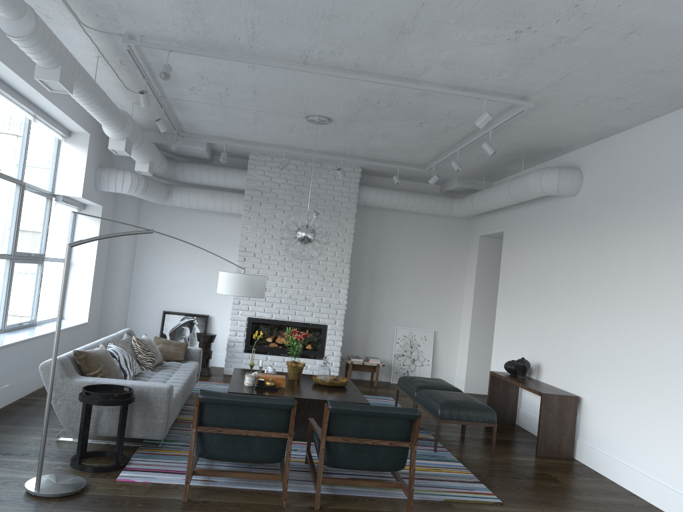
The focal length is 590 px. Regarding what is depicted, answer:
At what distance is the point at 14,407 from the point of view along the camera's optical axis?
5.51 meters

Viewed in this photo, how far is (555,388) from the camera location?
625cm

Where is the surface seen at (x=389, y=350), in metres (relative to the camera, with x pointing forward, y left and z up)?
(9.39, -0.77, -1.50)

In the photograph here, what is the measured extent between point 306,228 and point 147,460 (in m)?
2.73

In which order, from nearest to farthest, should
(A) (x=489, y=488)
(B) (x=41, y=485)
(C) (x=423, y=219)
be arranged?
(B) (x=41, y=485), (A) (x=489, y=488), (C) (x=423, y=219)

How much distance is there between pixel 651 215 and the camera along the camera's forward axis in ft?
16.8

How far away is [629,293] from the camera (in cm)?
532

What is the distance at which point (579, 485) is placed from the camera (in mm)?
5001

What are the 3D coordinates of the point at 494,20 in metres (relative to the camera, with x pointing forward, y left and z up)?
(3.71, -0.96, 1.48)

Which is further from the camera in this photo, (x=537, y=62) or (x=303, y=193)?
(x=303, y=193)

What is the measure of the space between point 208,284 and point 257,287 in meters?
4.02

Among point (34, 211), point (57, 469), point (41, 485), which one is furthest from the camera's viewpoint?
point (34, 211)

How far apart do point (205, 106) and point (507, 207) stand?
14.1ft

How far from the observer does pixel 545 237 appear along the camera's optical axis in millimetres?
7036

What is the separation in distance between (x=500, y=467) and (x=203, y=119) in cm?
496

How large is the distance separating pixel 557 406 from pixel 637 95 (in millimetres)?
2986

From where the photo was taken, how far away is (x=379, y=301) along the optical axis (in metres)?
9.39

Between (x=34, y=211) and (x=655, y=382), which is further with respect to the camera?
(x=34, y=211)

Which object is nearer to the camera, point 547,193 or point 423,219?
point 547,193

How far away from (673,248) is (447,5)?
2801mm

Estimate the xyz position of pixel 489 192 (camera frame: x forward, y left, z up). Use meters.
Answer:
(7.78, -1.95, 0.84)

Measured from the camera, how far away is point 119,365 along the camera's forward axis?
5288 mm

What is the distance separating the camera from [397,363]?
30.6 ft
